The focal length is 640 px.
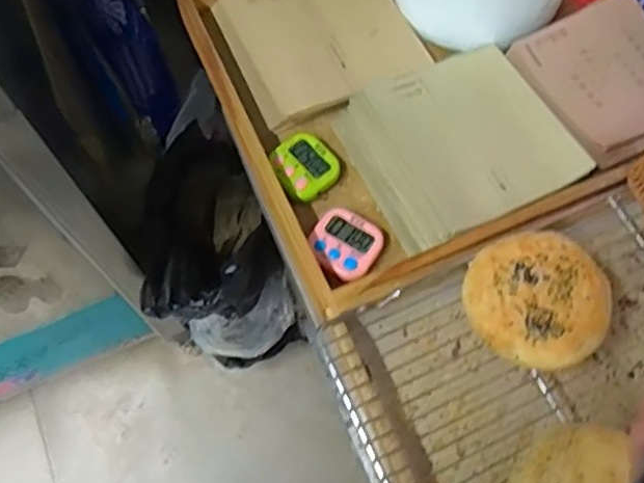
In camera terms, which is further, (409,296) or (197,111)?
(197,111)

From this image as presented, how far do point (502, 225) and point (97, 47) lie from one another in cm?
101.6

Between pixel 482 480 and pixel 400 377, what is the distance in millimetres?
100

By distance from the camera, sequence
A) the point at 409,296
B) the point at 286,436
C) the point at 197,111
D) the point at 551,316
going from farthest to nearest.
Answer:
1. the point at 197,111
2. the point at 286,436
3. the point at 409,296
4. the point at 551,316

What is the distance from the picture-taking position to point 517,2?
2.083 feet

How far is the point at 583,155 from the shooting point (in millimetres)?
604

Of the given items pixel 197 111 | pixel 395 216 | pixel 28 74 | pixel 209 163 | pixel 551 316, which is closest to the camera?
pixel 551 316

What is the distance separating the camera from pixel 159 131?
1.484m

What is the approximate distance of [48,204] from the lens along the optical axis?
79.7 cm

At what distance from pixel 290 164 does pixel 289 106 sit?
7.2 cm

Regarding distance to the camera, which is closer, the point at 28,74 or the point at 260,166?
the point at 260,166

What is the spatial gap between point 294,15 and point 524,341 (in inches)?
16.70

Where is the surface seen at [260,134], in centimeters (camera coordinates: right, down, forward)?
(-6.3, -10.9, 65.7)

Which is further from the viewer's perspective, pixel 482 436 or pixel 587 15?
pixel 587 15

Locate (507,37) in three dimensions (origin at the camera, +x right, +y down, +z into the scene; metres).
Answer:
(0.197, -0.216, 0.673)

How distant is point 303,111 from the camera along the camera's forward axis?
25.64 inches

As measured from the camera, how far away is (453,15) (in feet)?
2.126

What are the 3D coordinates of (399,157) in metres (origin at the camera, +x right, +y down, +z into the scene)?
(0.077, -0.083, 0.632)

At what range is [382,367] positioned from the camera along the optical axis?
52.8 centimetres

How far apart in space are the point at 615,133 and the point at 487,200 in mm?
149

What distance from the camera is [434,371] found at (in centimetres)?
53.1

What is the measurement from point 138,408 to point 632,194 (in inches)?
43.25

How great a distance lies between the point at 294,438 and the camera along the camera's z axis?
4.272 ft
